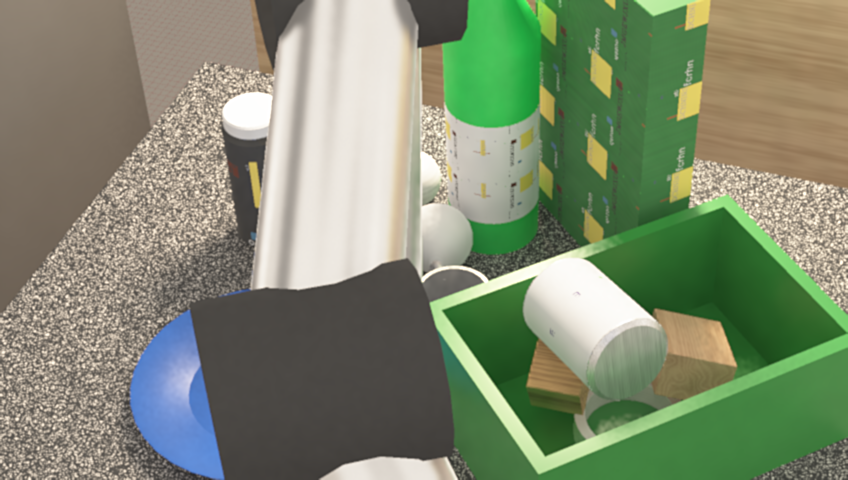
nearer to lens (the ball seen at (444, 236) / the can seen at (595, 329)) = The can.
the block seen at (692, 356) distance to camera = 1.28 m.
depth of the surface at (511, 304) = 1.30 m.
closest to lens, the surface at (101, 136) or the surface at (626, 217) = The surface at (626, 217).
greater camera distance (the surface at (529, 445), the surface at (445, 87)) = The surface at (445, 87).
